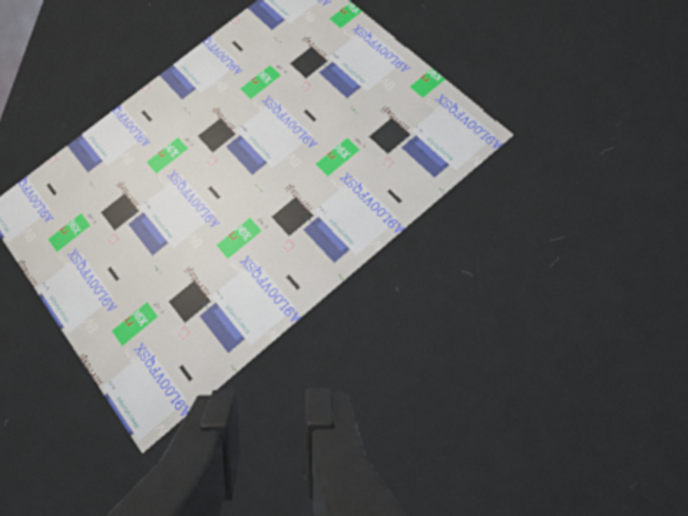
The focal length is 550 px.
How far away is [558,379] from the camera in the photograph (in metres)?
0.304

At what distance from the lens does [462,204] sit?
13.47 inches

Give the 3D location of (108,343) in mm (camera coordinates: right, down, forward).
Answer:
(-146, 53, 331)

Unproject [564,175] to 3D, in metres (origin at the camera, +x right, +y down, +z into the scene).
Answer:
(0.134, -0.050, 0.343)

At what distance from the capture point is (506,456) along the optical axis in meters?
0.293

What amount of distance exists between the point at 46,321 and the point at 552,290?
1.018 feet

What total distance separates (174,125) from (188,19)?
0.093 m

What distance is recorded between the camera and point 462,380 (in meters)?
0.308

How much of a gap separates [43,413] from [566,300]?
1.033ft

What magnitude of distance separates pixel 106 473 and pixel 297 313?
0.142m

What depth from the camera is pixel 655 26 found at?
14.65 inches

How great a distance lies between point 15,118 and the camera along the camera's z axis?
394 millimetres

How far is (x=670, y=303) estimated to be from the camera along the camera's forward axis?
1.027 feet

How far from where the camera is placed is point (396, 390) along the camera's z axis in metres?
0.309

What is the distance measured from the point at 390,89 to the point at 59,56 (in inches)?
10.10

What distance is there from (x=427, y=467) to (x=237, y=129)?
24.6cm

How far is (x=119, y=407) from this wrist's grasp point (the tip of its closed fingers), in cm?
22.6

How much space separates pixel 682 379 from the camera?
0.983ft

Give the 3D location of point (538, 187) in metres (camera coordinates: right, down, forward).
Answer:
(0.118, -0.043, 0.342)
